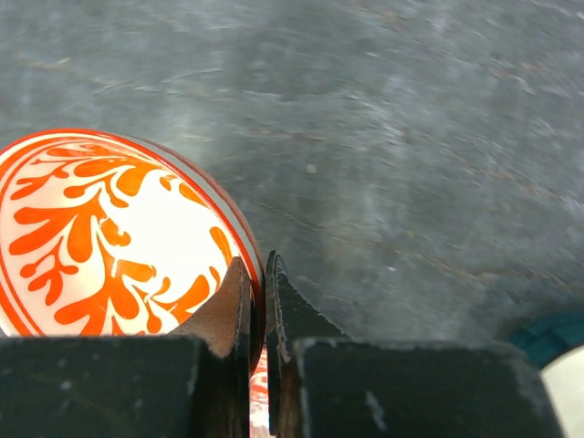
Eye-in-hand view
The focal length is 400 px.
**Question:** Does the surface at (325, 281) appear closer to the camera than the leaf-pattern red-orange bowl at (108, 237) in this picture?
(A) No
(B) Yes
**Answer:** (A) No

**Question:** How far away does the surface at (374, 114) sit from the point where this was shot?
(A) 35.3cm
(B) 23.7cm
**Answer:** (B) 23.7cm

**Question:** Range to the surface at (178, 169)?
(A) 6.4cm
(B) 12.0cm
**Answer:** (B) 12.0cm

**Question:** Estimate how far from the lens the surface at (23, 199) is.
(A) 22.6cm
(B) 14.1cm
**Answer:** (B) 14.1cm

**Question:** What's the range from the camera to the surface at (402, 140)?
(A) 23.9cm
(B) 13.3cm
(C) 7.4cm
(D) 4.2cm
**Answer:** (A) 23.9cm

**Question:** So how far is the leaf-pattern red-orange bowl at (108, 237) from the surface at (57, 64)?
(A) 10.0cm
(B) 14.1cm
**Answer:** (B) 14.1cm

